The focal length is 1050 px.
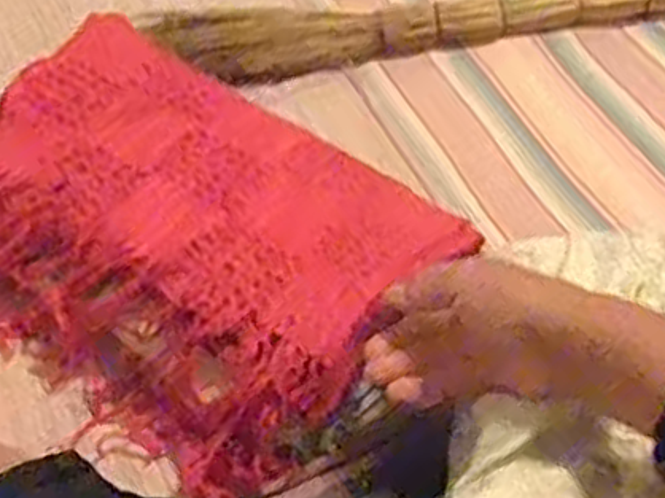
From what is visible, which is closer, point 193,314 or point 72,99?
point 193,314

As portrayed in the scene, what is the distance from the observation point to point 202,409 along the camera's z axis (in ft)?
2.130

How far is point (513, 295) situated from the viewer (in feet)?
1.719

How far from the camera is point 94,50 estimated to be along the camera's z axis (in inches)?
30.34

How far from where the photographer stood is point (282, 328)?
612 mm

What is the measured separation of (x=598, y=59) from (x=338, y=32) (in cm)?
20.4

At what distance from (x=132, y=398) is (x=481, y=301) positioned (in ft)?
0.865

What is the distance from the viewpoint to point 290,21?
808mm

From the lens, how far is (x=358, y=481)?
60.9 cm

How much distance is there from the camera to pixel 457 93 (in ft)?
2.616

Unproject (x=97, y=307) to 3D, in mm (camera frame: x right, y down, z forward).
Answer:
(-152, 38, 689)

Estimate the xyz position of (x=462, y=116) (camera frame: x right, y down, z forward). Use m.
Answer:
(0.098, -0.100, 0.787)

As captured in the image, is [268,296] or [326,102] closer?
[268,296]

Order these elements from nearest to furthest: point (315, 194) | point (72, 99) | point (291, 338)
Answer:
point (291, 338), point (315, 194), point (72, 99)

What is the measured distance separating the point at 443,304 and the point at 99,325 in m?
0.251

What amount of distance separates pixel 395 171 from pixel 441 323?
24.2cm

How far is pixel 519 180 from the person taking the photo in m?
0.747

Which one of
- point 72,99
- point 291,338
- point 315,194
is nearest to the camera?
point 291,338

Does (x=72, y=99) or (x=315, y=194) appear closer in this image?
(x=315, y=194)

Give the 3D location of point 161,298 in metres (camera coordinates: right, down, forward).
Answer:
(-0.106, 0.031, 0.661)

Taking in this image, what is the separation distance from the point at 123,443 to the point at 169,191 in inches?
6.46

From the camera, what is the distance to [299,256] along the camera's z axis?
2.111 ft

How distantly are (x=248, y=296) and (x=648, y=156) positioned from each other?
31.2cm
